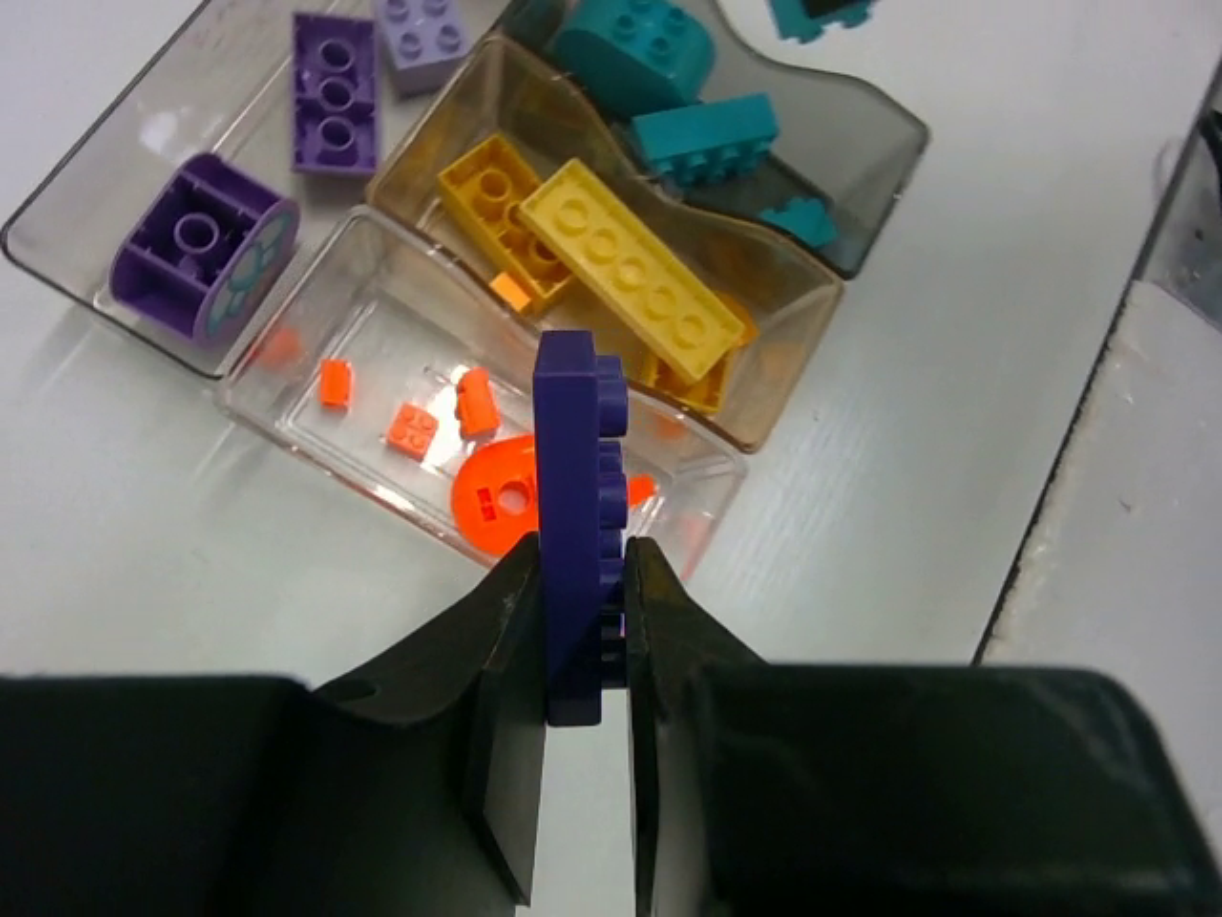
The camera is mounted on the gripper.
How far apart, point to point, are the yellow brick at (575, 211) and the teal lego at (697, 144)? Measure in mm.
Going straight from the yellow brick at (575, 211) to the teal lego at (697, 144) covers 61 millimetres.

So how long's the yellow brick at (575, 211)? Measure in mm.
The overall length of the yellow brick at (575, 211) works out to 96 millimetres.

